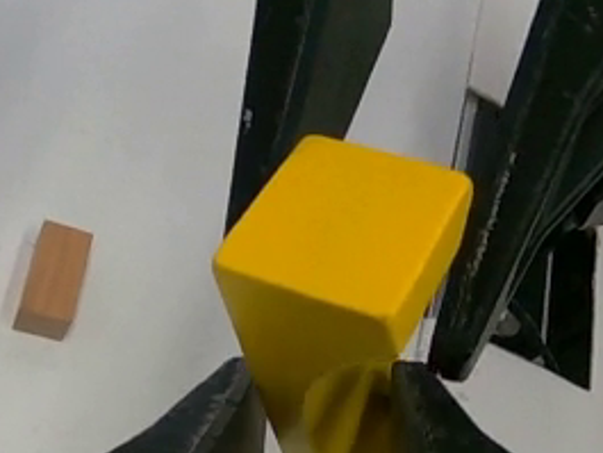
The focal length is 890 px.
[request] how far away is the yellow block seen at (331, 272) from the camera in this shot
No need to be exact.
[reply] Approx. 10 cm
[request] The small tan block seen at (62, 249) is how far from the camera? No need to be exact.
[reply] Approx. 42 cm
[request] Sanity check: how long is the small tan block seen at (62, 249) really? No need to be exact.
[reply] Approx. 5 cm
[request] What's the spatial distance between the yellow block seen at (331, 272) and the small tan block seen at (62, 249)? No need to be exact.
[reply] Approx. 35 cm
